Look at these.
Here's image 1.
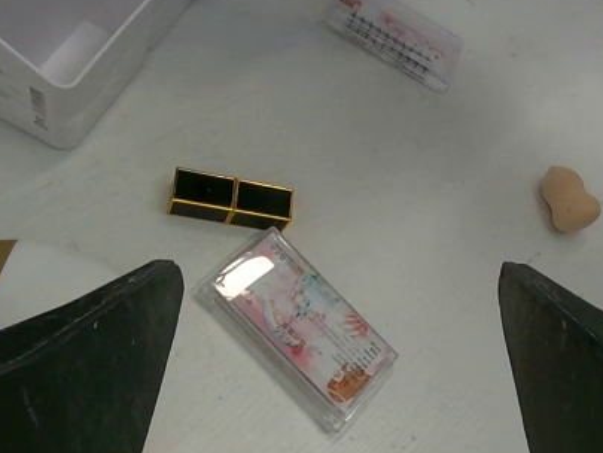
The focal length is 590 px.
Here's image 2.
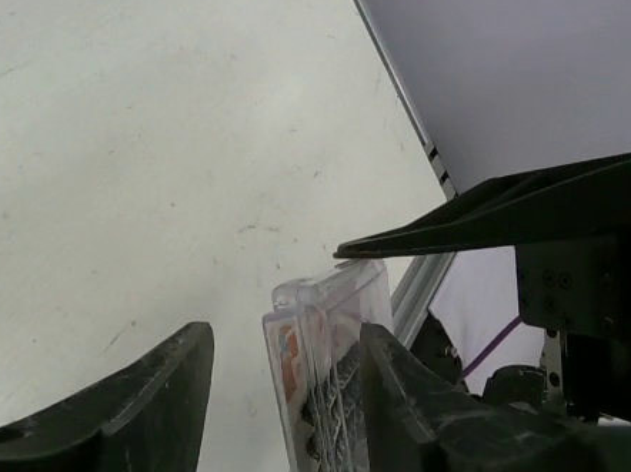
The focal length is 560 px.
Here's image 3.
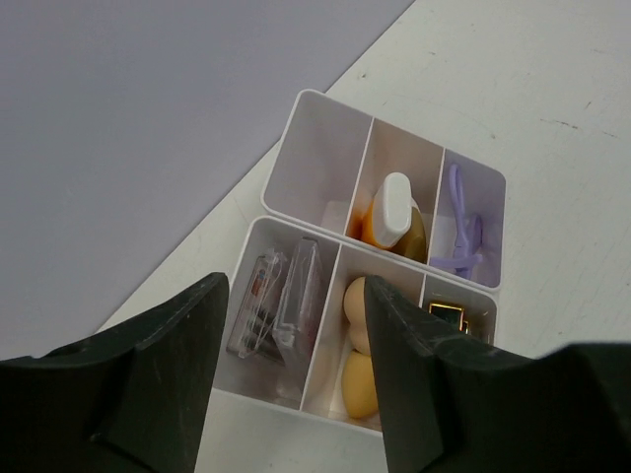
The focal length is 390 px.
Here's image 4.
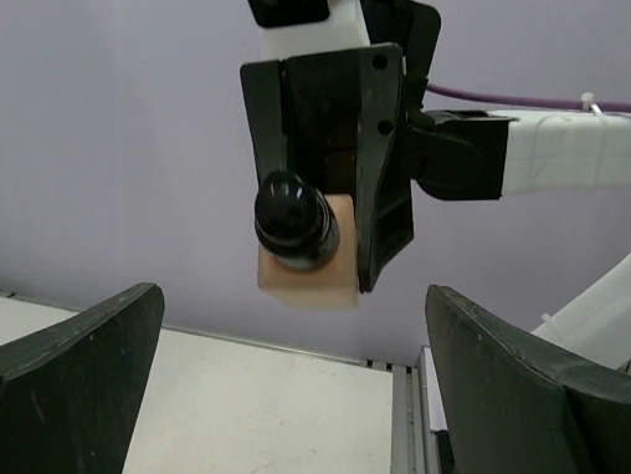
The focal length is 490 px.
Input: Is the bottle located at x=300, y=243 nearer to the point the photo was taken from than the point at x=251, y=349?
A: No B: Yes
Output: B
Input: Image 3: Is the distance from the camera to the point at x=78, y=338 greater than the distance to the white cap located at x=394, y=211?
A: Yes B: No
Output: A
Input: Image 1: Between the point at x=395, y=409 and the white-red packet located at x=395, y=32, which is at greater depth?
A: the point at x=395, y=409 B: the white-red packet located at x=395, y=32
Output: B
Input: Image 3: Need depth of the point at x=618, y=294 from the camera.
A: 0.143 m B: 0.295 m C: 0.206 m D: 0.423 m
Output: B
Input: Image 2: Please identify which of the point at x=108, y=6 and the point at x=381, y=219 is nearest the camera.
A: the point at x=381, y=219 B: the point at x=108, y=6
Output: B
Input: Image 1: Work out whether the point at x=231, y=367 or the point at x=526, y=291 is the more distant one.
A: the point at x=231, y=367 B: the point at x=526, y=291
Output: A
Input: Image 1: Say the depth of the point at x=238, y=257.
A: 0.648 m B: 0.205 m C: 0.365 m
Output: C
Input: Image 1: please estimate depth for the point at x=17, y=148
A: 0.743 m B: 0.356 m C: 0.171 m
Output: B
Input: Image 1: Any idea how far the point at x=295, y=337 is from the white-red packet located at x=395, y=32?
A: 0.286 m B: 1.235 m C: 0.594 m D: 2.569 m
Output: A
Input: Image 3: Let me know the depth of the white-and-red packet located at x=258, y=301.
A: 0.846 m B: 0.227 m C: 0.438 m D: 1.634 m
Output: B
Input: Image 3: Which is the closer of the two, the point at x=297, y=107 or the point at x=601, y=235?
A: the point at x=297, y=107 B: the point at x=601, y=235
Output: A
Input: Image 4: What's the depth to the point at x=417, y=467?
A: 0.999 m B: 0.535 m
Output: B
